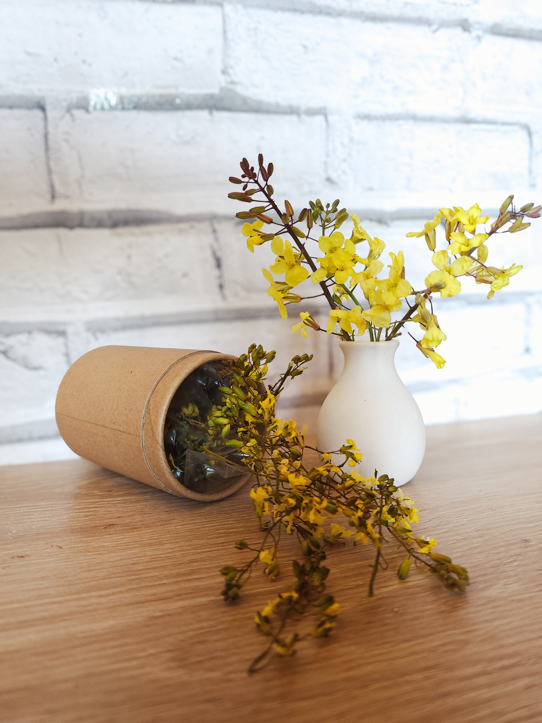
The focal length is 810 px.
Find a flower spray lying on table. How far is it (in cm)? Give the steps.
Pixel: (298, 503)
Edges: (217, 364), (371, 593)
Span in pixels = √((371 - 217)² + (593 - 364)²) = 276 px
Physical span ≈ 15.2 cm
Depth = focal length × physical span / span in pixels = 810 × 15.2 / 276 = 44.6 cm
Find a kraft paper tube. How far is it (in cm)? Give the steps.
Pixel: (129, 411)
Edges: (86, 353), (201, 499)
Span in pixels = √((201 - 86)² + (499 - 353)²) = 186 px
Physical span ≈ 12.1 cm
Depth = focal length × physical span / span in pixels = 810 × 12.1 / 186 = 52.7 cm
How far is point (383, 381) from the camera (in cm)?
53.1
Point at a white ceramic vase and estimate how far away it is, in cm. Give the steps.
Pixel: (374, 413)
Edges: (351, 342), (396, 484)
Span in pixels = √((396 - 351)² + (484 - 342)²) = 149 px
Physical span ≈ 9.6 cm
Depth = focal length × physical span / span in pixels = 810 × 9.6 / 149 = 52.2 cm
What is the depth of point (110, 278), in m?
0.640
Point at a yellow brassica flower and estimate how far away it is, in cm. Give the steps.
Pixel: (335, 258)
Edges: (319, 283), (341, 233)
Span in pixels = √((341 - 319)² + (283 - 233)²) = 55 px
Physical span ≈ 3.3 cm
Depth = focal length × physical span / span in pixels = 810 × 3.3 / 55 = 48.6 cm
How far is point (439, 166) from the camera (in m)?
0.715
